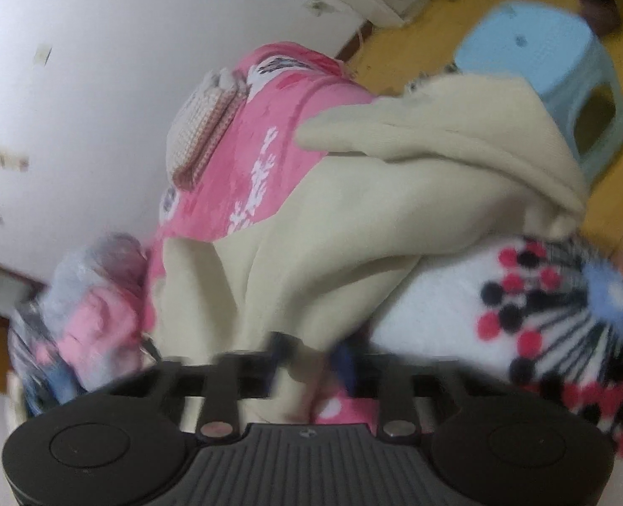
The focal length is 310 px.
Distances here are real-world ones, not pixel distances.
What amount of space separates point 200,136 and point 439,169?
21.00 inches

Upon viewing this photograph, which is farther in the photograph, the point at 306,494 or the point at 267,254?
the point at 267,254

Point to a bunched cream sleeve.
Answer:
[354, 227]

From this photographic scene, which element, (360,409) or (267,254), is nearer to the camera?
(360,409)

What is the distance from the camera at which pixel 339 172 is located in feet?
0.550

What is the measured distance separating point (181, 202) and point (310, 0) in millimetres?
1176

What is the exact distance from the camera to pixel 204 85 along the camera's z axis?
0.622 m

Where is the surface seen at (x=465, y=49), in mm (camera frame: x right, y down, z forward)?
(288, -386, 449)

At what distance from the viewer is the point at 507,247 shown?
0.115 meters

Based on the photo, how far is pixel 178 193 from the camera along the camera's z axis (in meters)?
0.749

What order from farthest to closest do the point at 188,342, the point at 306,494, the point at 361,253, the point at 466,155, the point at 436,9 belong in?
the point at 436,9 → the point at 188,342 → the point at 361,253 → the point at 466,155 → the point at 306,494

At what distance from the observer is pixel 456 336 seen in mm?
115

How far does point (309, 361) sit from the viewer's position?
5.63 inches

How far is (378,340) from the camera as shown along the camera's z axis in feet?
0.468

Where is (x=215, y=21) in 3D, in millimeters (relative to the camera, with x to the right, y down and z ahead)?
(-413, -1017, 1056)

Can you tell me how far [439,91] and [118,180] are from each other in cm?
167.6

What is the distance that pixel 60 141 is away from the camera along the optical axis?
1.125 m

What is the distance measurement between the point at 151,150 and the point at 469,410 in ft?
5.345
